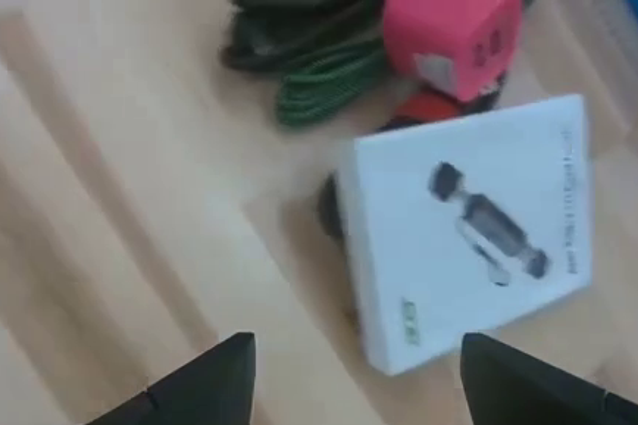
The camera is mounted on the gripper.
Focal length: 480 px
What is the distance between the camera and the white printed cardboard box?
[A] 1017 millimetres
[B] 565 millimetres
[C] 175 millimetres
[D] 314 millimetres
[C]
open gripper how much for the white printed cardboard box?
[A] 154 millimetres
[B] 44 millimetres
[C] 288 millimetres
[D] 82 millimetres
[D]
